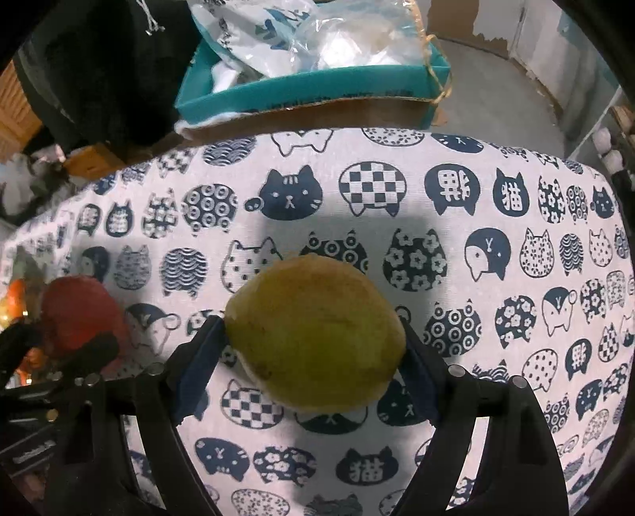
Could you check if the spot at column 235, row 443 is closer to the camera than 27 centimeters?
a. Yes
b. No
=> a. Yes
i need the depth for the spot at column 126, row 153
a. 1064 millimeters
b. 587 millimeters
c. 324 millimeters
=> b. 587 millimeters
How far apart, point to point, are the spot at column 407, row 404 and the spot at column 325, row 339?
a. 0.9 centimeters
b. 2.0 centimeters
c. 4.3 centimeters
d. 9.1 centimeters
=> d. 9.1 centimeters
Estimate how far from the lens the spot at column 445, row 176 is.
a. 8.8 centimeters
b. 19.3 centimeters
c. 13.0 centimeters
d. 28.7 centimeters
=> c. 13.0 centimeters
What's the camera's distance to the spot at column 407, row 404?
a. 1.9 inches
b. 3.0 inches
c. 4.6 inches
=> c. 4.6 inches
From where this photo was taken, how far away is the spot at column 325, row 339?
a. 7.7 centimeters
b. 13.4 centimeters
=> a. 7.7 centimeters
